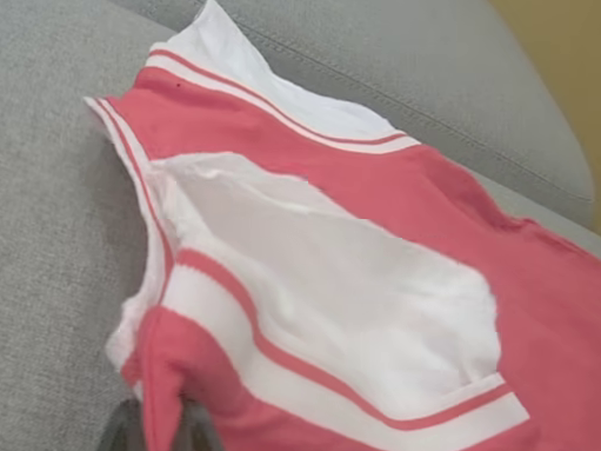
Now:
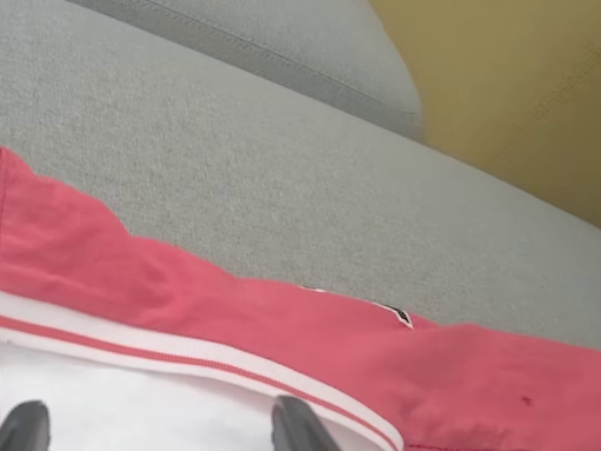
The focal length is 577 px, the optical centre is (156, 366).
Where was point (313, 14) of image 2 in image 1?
[486, 84]
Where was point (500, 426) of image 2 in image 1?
moved
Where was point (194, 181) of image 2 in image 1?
hidden
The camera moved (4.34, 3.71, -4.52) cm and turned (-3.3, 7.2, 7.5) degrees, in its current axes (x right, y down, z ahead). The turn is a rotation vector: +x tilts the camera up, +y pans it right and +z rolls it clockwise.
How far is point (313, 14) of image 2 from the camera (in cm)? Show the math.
In image 1: (486, 84)
Lens distortion: too large to triangulate
Depth by eye ≈ 62.6 cm
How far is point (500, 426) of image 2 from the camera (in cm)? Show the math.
In image 1: it moved, so can't triangulate
Depth by eye ≈ 25.3 cm
